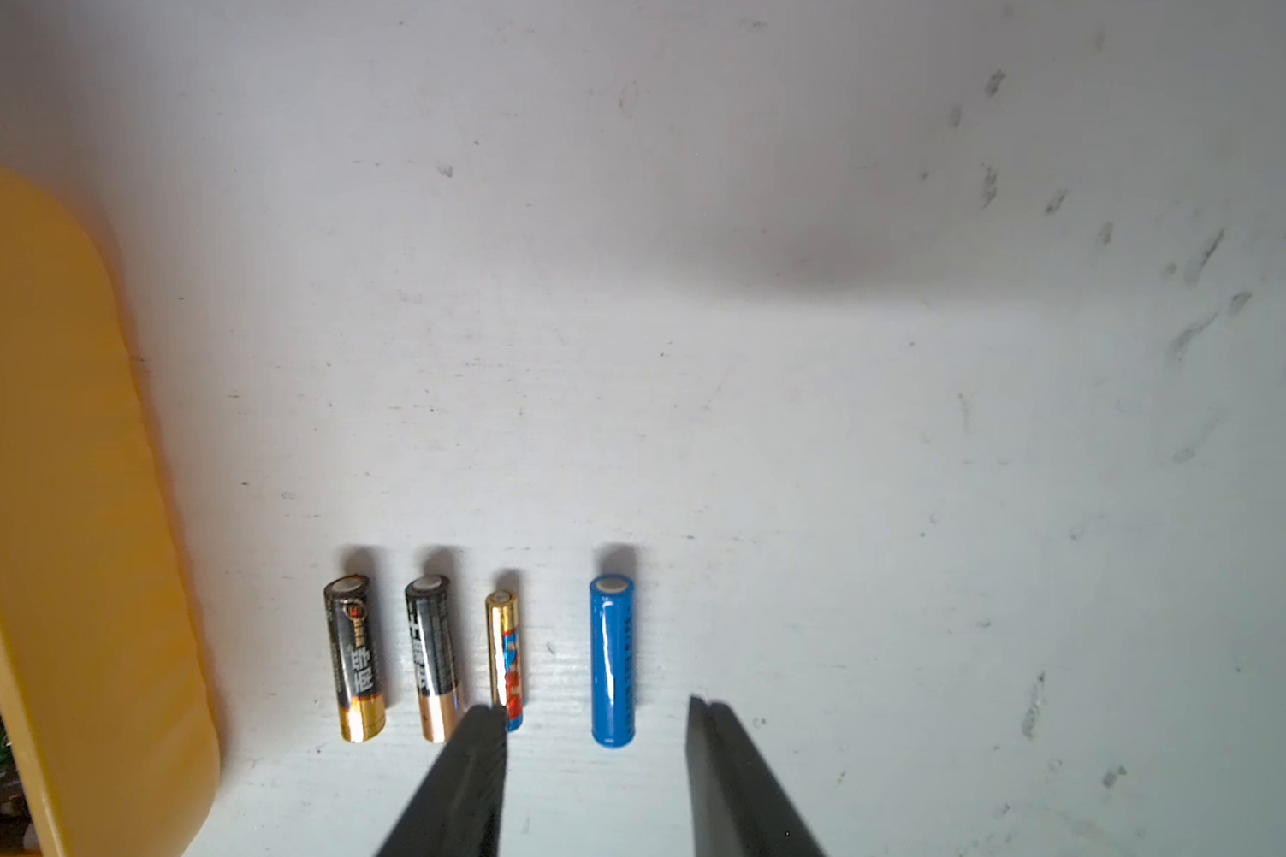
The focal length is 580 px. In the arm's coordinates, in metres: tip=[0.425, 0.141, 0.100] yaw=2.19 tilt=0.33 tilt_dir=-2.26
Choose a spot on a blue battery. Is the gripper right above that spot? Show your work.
Blue battery: pixel (609, 589)
Going straight down, the gripper lands at: (613, 538)
Offset right in the image ≈ 0.000 m
Offset up in the image ≈ -0.012 m
Image right, in the arm's axes = (cos(yaw), sin(yaw)) = (cos(2.19), sin(2.19)) = (-0.580, 0.814)
Image up, in the arm's axes = (-sin(yaw), cos(yaw)) = (-0.814, -0.580)
Move = offset right × image right + offset up × image up = 0.000 × (-0.580, 0.814) + (-0.012) × (-0.814, -0.580) = (0.010, 0.007) m
Target = tip + move = (0.425, 0.141) + (0.010, 0.007) = (0.435, 0.148) m
Length of the move = √(0.010² + 0.007²) = 0.012 m
Lined up (within 0.02 m)? 0.012 < 0.02, so yes
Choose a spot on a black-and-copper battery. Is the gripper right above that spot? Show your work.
Black-and-copper battery: pixel (358, 682)
Going straight down, the gripper lands at: (613, 538)
Offset right in the image ≈ -0.080 m
Offset up in the image ≈ -0.044 m
Image right, in the arm's axes = (cos(yaw), sin(yaw)) = (cos(2.19), sin(2.19)) = (-0.580, 0.814)
Image up, in the arm's axes = (-sin(yaw), cos(yaw)) = (-0.814, -0.580)
Move = offset right × image right + offset up × image up = -0.080 × (-0.580, 0.814) + (-0.044) × (-0.814, -0.580) = (0.082, -0.040) m
Target = tip + move = (0.425, 0.141) + (0.082, -0.040) = (0.507, 0.101) m
Length of the move = √(0.082² + (-0.040)²) = 0.091 m
Lined up (within 0.02 m)? 0.091 ≥ 0.02, so no
